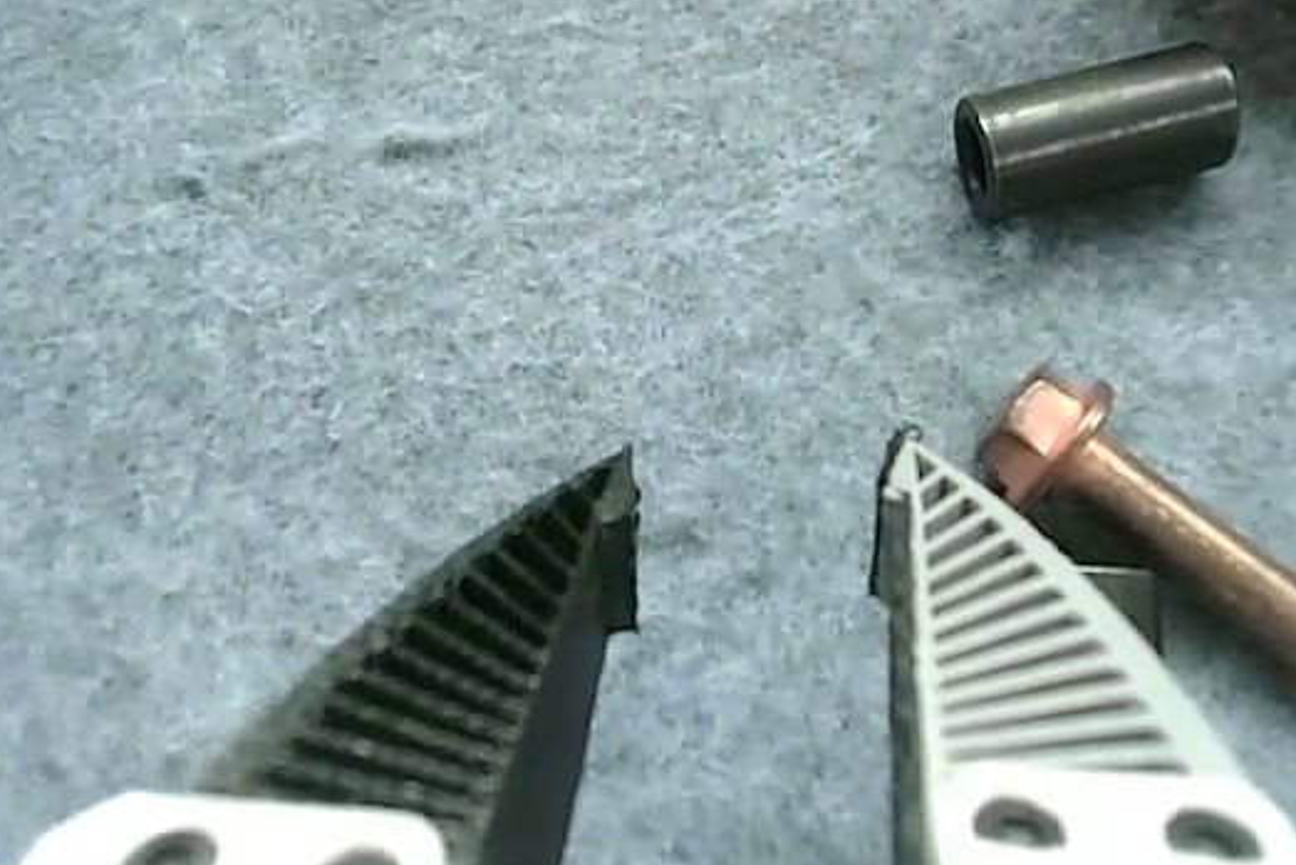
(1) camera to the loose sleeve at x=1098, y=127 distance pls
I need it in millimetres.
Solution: 149 millimetres
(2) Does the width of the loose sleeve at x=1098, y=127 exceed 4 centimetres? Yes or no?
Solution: no
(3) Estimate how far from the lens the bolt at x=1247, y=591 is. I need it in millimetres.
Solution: 136 millimetres
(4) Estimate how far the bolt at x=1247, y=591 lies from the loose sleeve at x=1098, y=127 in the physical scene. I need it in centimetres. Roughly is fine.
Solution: 6 centimetres
